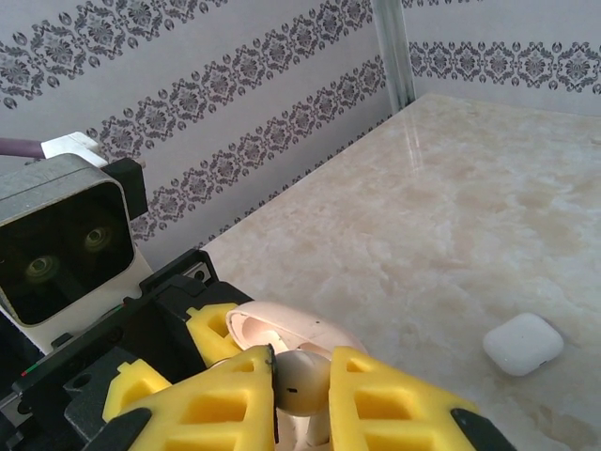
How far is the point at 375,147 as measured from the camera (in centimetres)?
68.8

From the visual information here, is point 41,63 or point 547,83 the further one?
point 547,83

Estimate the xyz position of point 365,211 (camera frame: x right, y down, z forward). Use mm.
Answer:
(98, -27, 559)

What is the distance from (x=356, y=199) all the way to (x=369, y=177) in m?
0.060

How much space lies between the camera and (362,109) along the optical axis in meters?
0.792

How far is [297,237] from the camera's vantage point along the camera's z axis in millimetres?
570

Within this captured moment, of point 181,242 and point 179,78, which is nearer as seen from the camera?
point 179,78

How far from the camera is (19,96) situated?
1.585 ft

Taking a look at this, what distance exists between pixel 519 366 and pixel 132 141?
58.4cm

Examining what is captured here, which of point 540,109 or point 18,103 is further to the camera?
point 540,109

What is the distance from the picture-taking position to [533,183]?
0.482 metres

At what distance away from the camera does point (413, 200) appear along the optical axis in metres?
0.539

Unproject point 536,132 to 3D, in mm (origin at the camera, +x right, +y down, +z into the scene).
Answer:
(359, -147, 556)

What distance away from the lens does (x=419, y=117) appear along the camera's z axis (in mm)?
714

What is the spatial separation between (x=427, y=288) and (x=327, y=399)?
36.2cm

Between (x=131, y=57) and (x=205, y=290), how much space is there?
50.9 cm

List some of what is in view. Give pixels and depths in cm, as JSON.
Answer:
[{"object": "marble tabletop", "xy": [451, 215], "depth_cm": 49.0}, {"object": "closed white pebble-shaped case", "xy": [523, 343], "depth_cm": 32.0}]

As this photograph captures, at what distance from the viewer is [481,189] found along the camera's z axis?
1.668 feet
